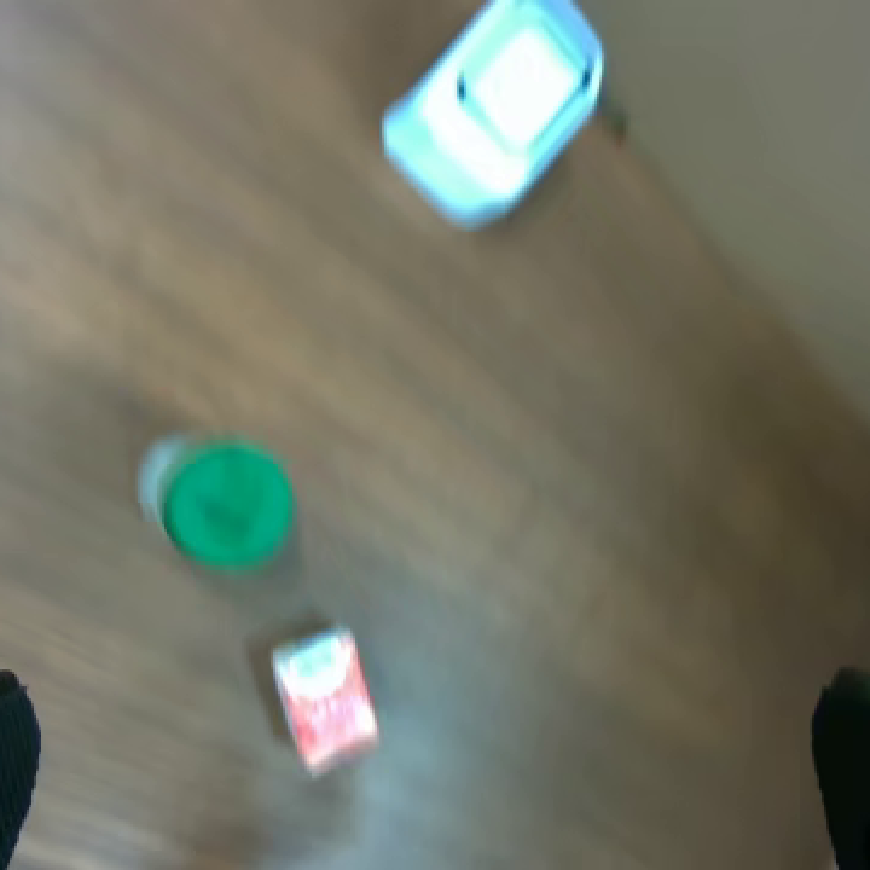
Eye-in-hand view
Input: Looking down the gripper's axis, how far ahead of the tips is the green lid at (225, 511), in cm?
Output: 27.7
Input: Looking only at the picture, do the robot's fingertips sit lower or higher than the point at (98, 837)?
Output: higher
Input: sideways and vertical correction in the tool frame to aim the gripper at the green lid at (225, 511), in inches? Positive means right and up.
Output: [-4.1, -5.5]
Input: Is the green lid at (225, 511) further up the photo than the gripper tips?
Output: yes
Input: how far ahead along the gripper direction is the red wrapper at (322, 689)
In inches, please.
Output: 12.0
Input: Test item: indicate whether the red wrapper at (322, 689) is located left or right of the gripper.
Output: left
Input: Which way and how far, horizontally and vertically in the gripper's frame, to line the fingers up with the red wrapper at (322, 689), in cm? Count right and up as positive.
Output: [-6.8, -29.1]
